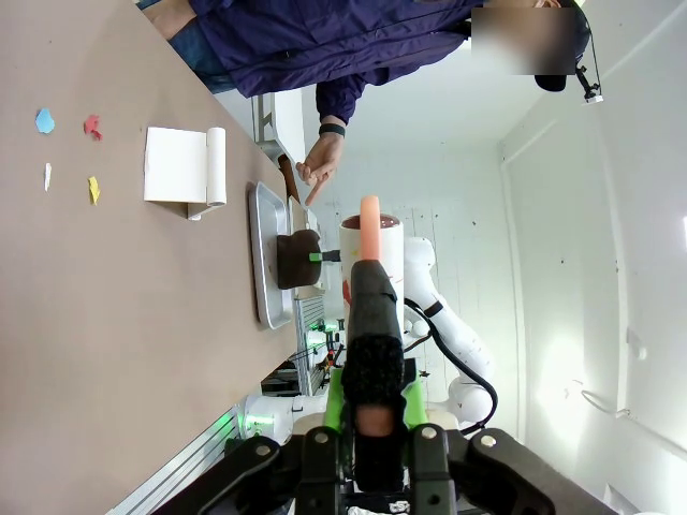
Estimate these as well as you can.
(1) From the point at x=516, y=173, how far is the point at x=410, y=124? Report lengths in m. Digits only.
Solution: 1.142
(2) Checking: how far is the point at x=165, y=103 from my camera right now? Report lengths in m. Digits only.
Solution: 0.501
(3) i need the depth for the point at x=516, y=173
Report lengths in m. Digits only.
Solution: 3.486
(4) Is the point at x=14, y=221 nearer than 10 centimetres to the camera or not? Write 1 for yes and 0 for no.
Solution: 0
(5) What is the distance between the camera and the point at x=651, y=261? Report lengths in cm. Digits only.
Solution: 170.9
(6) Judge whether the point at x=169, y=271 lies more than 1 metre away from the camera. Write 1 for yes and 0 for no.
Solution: 0
